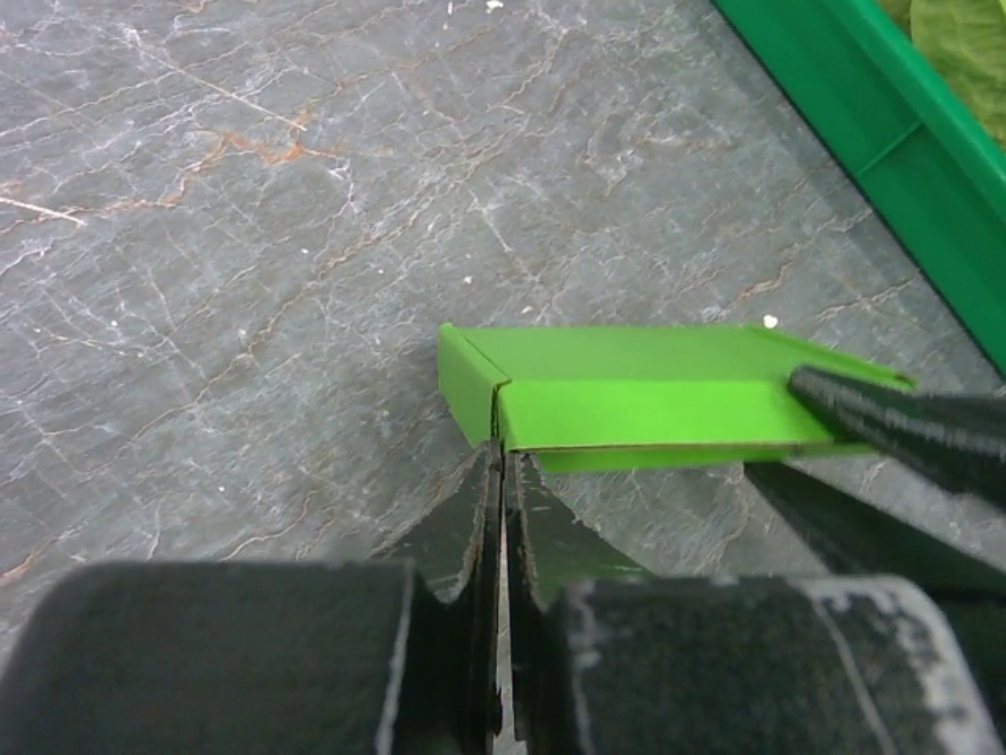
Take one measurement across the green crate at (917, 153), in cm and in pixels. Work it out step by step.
Physical size ≈ 5.8 cm
Opposite edges: (860, 186), (963, 106)
Size in the image = √((963 − 860)² + (186 − 106)²) = 130 px
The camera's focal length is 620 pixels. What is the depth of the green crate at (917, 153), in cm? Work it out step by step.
Depth = focal length × physical size / size in the image = 620 × 5.8 / 130 = 27.7 cm
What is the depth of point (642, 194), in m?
0.281
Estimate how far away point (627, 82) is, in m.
0.304
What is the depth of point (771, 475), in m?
0.169
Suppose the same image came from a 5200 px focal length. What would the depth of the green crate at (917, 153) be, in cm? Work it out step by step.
Depth = focal length × physical size / size in the image = 5200 × 5.8 / 130 = 232.0 cm
